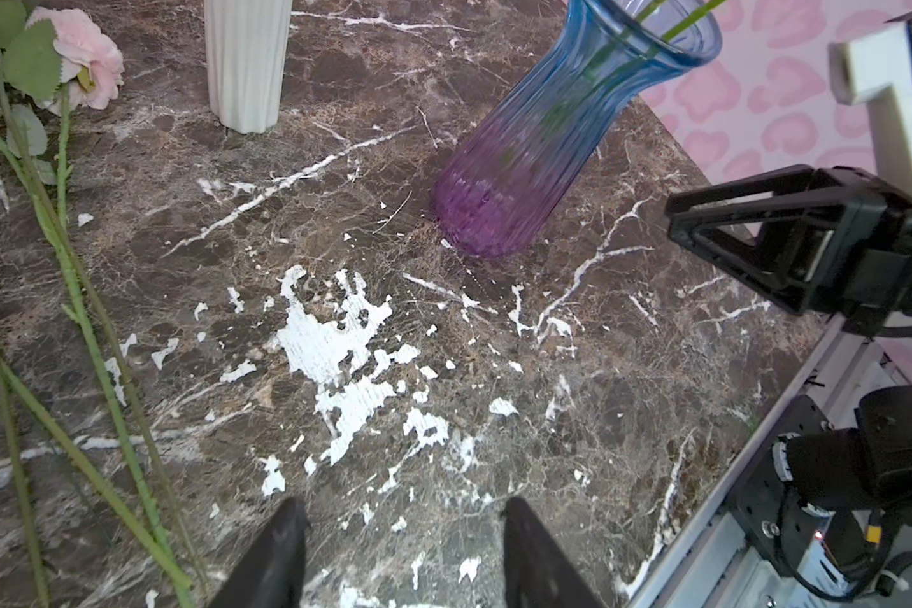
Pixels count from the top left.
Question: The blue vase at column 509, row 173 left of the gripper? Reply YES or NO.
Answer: NO

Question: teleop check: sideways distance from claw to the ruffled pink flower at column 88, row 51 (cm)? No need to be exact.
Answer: It's 24 centimeters to the left.

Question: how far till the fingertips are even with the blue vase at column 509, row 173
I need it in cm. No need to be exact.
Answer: Approximately 27 centimeters.

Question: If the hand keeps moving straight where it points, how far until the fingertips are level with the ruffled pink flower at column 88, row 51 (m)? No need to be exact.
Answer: Something like 0.29 meters.

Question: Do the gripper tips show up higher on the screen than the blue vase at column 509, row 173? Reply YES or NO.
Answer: NO.

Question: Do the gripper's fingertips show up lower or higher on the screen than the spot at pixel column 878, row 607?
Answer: The gripper's fingertips are higher in the image.

